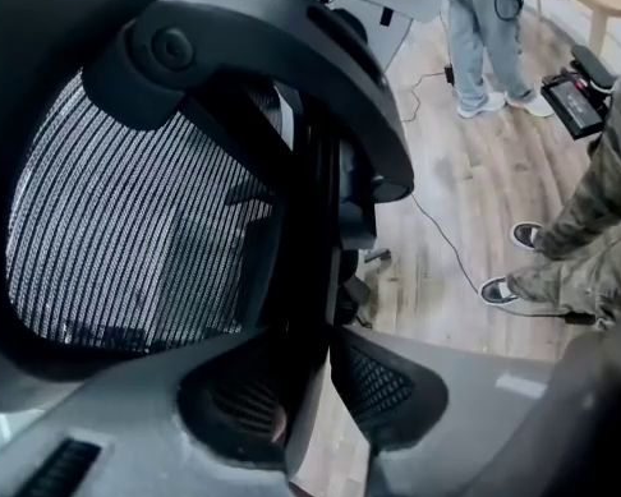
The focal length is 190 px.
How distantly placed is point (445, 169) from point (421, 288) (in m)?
0.600

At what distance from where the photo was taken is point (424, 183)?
865 mm

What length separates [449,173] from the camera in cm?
79.2

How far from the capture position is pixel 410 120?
0.951 m

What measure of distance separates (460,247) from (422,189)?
340 mm

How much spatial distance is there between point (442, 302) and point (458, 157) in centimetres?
70.6

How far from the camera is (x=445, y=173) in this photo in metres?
0.803

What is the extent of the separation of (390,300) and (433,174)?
0.671m

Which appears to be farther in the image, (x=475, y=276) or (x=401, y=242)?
(x=401, y=242)

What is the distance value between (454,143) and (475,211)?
1.278 feet

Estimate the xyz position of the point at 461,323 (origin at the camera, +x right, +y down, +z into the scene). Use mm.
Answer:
(628, 325, 666)

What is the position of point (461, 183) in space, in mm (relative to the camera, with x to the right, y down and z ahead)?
(722, -299, 749)

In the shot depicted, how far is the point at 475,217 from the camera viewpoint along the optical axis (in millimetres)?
696

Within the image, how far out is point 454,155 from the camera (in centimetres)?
78.1

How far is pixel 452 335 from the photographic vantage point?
2.219 feet

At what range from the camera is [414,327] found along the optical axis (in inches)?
30.77

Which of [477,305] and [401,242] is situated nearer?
[477,305]

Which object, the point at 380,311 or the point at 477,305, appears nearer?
the point at 477,305

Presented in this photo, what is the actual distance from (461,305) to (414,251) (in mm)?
322

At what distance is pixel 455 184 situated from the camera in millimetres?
768

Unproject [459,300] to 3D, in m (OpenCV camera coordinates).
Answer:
(0.626, 0.231, 0.692)
